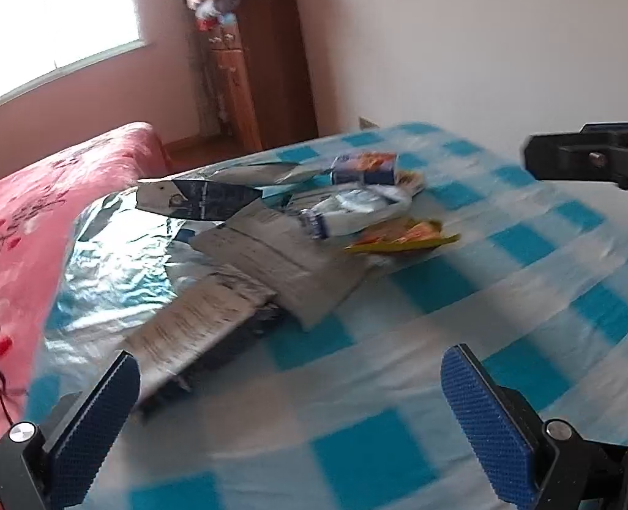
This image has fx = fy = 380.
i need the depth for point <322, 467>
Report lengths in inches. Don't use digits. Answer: seven inches
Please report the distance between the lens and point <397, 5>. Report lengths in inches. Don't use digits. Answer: thirty-five inches
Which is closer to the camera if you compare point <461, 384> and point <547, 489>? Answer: point <547, 489>
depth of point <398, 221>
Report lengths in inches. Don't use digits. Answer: twelve inches
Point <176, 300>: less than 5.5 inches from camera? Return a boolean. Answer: false
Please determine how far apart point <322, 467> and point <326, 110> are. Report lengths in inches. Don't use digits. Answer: sixty-six inches
